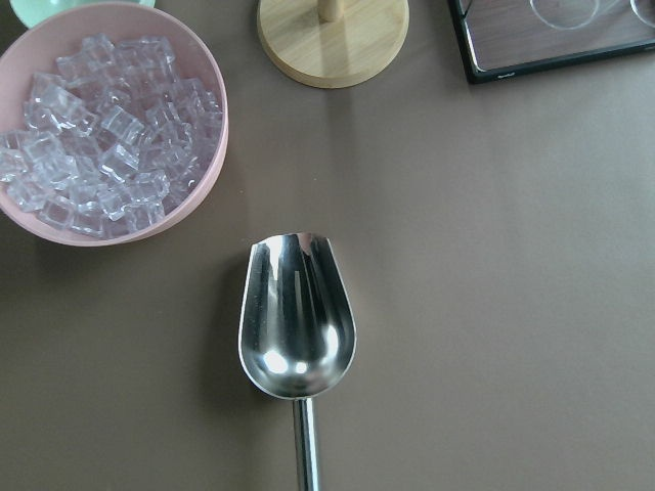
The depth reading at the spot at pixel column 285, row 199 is 0.457 m.
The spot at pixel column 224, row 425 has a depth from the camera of 0.425 m.
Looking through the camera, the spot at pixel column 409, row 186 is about 0.456 m away.
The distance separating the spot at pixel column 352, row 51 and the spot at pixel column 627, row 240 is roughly 0.319 m.
